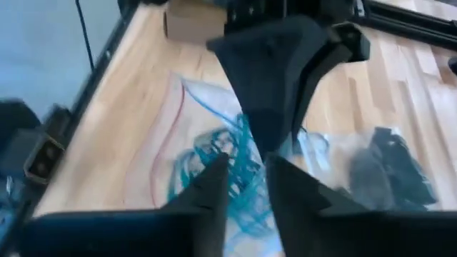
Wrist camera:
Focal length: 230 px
Straight-line range from the fingertips to the cardboard box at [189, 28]: 33 cm.
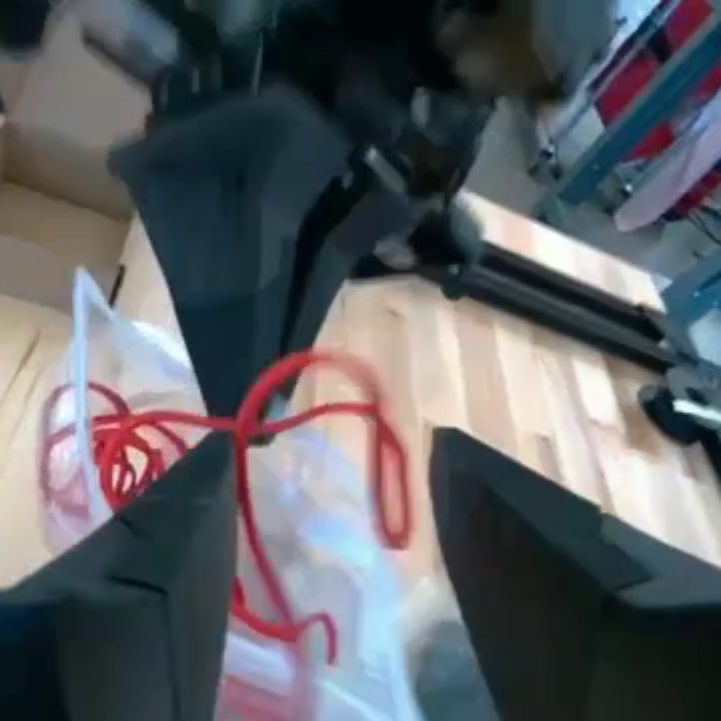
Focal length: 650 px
Straight-line range from the fingertips to the bag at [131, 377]: 31 cm.
